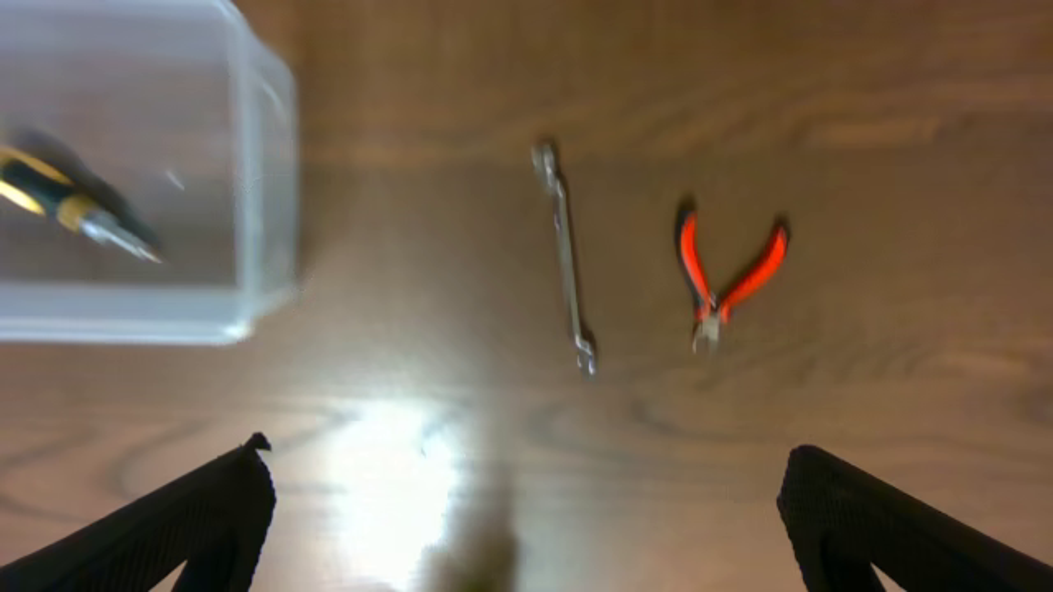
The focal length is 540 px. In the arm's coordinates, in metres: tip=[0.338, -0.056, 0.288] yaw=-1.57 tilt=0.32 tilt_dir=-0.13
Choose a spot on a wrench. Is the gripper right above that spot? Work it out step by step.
Wrench: at (547, 163)
Going straight down, the gripper lands at: (506, 293)
Gap right in the picture ≈ 0.028 m
Gap up in the picture ≈ 0.094 m
Picture right, in the arm's axes = (cos(yaw), sin(yaw)) = (cos(-1.57), sin(-1.57)) = (0.001, -1.000)
Picture up, in the arm's axes = (-sin(yaw), cos(yaw)) = (1.000, 0.001)
Move = gap right × picture right + gap up × picture up = 0.028 × (0.001, -1.000) + 0.094 × (1.000, 0.001) = (0.094, -0.028) m
Target = tip + move = (0.338, -0.056) + (0.094, -0.028) = (0.432, -0.084) m
Distance to move = √(0.094² + (-0.028)²) = 0.098 m
Lined up (within 0.02 m)? 0.098 ≥ 0.02, so no
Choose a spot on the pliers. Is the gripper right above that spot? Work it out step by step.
Pliers: at (714, 306)
Going straight down, the gripper lands at: (506, 293)
Gap right in the picture ≈ 0.155 m
Gap up in the picture ≈ -0.007 m
Picture right, in the arm's axes = (cos(yaw), sin(yaw)) = (cos(-1.57), sin(-1.57)) = (0.001, -1.000)
Picture up, in the arm's axes = (-sin(yaw), cos(yaw)) = (1.000, 0.001)
Move = gap right × picture right + gap up × picture up = 0.155 × (0.001, -1.000) + (-0.007) × (1.000, 0.001) = (-0.007, -0.155) m
Target = tip + move = (0.338, -0.056) + (-0.007, -0.155) = (0.331, -0.211) m
Distance to move = √((-0.007)² + (-0.155)²) = 0.155 m
Lined up (within 0.02 m)? 0.155 ≥ 0.02, so no
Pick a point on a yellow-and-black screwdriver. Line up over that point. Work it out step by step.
Yellow-and-black screwdriver: at (38, 188)
Going straight down, the gripper lands at: (506, 293)
Gap right in the picture ≈ -0.320 m
Gap up in the picture ≈ 0.072 m
Picture right, in the arm's axes = (cos(yaw), sin(yaw)) = (cos(-1.57), sin(-1.57)) = (0.001, -1.000)
Picture up, in the arm's axes = (-sin(yaw), cos(yaw)) = (1.000, 0.001)
Move = gap right × picture right + gap up × picture up = -0.320 × (0.001, -1.000) + 0.072 × (1.000, 0.001) = (0.072, 0.320) m
Target = tip + move = (0.338, -0.056) + (0.072, 0.320) = (0.410, 0.264) m
Distance to move = √(0.072² + 0.320²) = 0.328 m
Lined up to begin with (within 0.02 m)? 0.328 ≥ 0.02, so no
